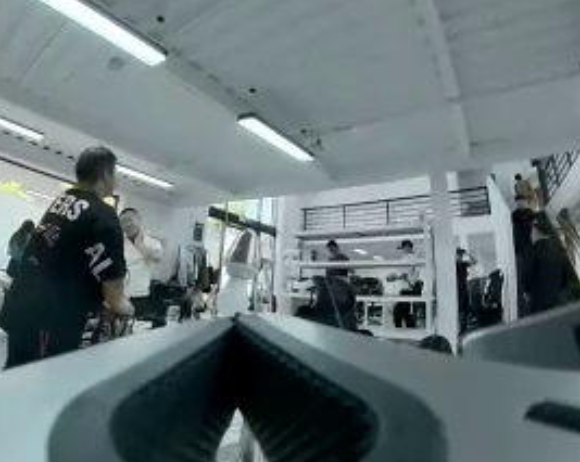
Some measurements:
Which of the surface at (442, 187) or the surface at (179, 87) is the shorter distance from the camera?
the surface at (179, 87)
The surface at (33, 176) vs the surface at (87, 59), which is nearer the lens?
the surface at (87, 59)
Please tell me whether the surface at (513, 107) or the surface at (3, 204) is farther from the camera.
the surface at (3, 204)
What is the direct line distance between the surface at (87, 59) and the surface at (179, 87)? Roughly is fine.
95 cm
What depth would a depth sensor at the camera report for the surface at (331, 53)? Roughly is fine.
248 cm
